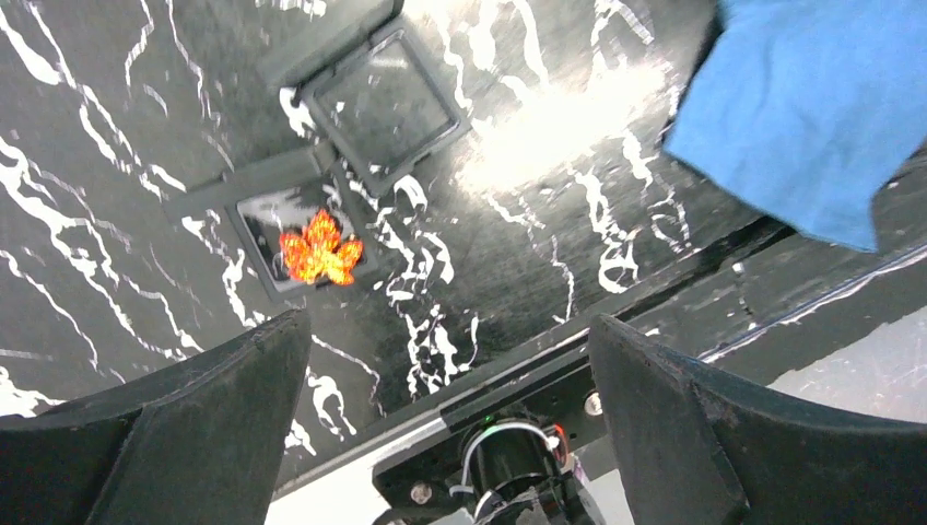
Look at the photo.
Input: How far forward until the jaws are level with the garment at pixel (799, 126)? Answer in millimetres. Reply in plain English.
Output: For the fingertips to be even with the garment, the arm must advance 179 mm.
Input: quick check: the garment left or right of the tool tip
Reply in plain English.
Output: Relative to the end effector, the garment falls on the right.
